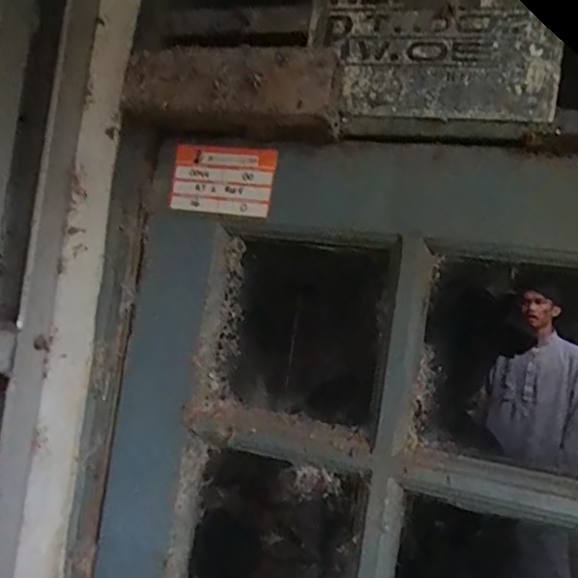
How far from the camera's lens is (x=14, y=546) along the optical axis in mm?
529

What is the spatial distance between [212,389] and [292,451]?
0.092 metres

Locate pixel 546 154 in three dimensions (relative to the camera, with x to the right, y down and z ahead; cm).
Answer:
(18.9, -9.9, 41.9)

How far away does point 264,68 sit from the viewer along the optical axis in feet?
1.462

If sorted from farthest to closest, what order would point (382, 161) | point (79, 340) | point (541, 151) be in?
1. point (79, 340)
2. point (382, 161)
3. point (541, 151)

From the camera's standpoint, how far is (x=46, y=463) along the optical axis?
529 mm

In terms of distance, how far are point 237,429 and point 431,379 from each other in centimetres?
17.1

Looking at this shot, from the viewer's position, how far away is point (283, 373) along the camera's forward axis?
505mm

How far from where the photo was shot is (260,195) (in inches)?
19.80

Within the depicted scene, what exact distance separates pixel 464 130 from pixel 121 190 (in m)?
0.307

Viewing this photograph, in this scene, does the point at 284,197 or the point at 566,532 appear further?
the point at 284,197

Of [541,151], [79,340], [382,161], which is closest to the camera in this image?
[541,151]

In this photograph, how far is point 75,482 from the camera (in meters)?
0.533

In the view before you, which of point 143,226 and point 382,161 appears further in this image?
point 143,226

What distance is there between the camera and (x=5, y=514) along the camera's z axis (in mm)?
523

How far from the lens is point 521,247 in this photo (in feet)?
1.406

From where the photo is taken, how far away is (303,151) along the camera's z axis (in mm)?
482

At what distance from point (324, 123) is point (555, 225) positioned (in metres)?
0.192

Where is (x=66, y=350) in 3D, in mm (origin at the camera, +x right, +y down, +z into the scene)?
(-207, 57, 529)

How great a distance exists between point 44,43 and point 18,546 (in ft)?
1.468

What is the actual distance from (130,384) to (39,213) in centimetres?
17.5

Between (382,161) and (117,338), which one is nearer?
(382,161)

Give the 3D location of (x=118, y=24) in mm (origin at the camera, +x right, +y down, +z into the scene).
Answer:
(-164, -254, 548)
